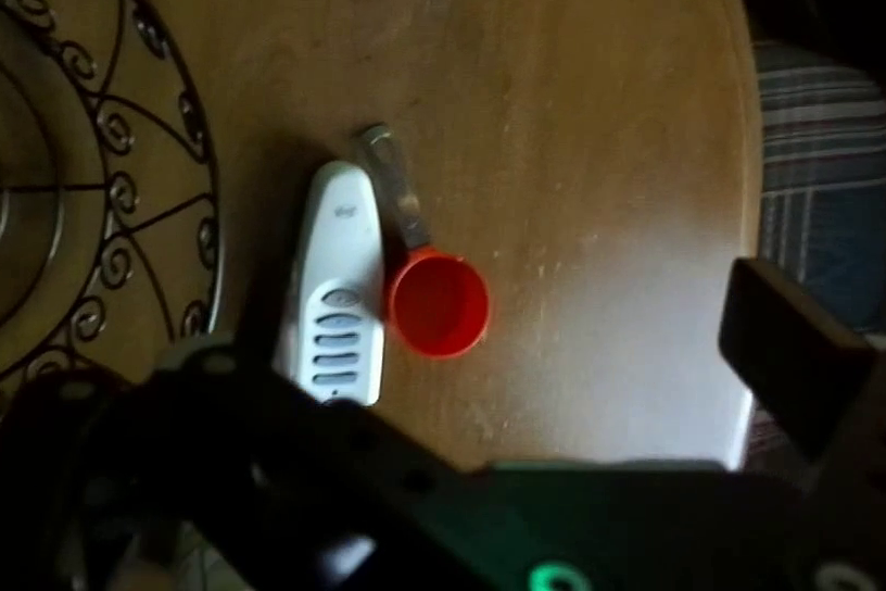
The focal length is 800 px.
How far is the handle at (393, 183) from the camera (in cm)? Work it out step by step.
True span ≈ 6.7 cm
Endpoints: (369, 127), (422, 246)
Span in pixels = √((422 − 369)² + (246 − 127)²) = 130 px
Depth = focal length × true span ÷ span in pixels = 800 × 6.7 ÷ 130 = 41.2 cm
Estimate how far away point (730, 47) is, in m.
0.46
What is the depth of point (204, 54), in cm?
39.0
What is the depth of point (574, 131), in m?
0.44
